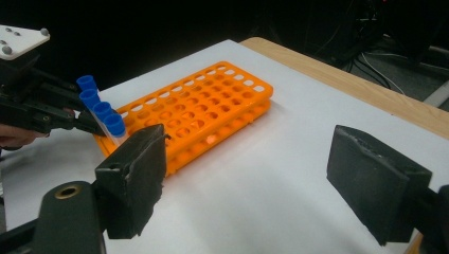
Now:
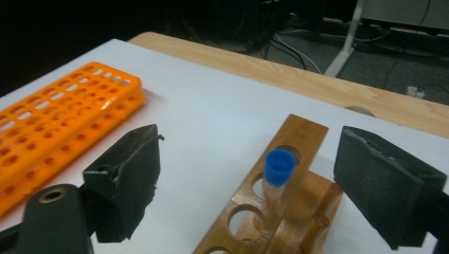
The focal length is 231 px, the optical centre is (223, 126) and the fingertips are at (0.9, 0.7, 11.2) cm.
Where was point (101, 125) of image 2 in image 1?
[231, 125]
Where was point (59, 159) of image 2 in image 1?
[197, 149]
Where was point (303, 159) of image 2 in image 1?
out of view
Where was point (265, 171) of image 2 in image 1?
out of view
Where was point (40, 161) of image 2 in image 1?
[185, 148]
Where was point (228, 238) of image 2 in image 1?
out of view
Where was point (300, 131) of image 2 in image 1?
out of view
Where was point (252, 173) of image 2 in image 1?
out of view
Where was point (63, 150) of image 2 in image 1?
[201, 142]
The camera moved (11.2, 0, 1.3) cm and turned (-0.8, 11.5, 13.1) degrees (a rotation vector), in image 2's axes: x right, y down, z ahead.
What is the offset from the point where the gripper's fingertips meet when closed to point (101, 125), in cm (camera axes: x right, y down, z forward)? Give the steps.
Same point in image 1: (231, 125)
Lens distortion: small
Corrected for the turn = (231, 125) rotated by (0.8, -11.5, -13.1) degrees = (184, 125)
Shift in x = 184 - 101 = 83 px
Pixels from centre = 184 - 223 = -39 px
Depth = (focal length × move right - pixels from centre × move ahead) / shift = (231 × 11.2 - (-39) × 1.3) / 83 = (2587.2 - (-50.7)) / 83 = 2637.9 / 83 = 31.8 cm
Right of the camera ≈ -17.0 cm
Down from the camera ≈ -0.2 cm
From the fingertips = (right, down, depth) - fingertips = (-17.0, -0.2, 31.8) - (0.9, 0.7, 11.2) = (-17.9, -0.9, 20.6) cm
Is that point where the fingertips would close? no
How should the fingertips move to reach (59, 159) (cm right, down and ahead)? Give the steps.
Same point in image 1: (197, 149)
Lens distortion: small
Corrected for the turn = (197, 149) rotated by (0.8, -11.5, -13.1) degrees = (155, 158)
Shift in x = 155 - 59 = 96 px
Pixels from centre = 155 - 223 = -68 px
Depth = (focal length × move right - pixels from centre × move ahead) / shift = (231 × 11.2 - (-68) × 1.3) / 96 = (2587.2 - (-88.4)) / 96 = 2675.6 / 96 = 27.9 cm
Right of the camera ≈ -20.0 cm
Down from the camera ≈ 4.0 cm
From the fingertips = (right, down, depth) - fingertips = (-20.0, 4.0, 27.9) - (0.9, 0.7, 11.2) = (-20.9, 3.3, 16.7) cm
Is that point where the fingertips would close? no
